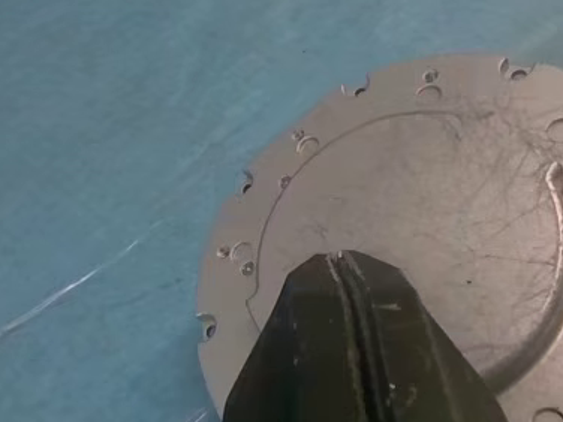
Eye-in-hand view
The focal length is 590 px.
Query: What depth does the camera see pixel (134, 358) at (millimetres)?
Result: 153 millimetres
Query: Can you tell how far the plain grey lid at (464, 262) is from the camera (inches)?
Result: 4.2 inches
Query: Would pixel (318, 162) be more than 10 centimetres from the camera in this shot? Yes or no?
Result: Yes
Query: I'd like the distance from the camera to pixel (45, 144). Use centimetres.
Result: 21.5 centimetres
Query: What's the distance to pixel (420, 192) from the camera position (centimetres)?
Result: 11.8 centimetres
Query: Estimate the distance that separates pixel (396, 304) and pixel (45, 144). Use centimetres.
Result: 17.5 centimetres
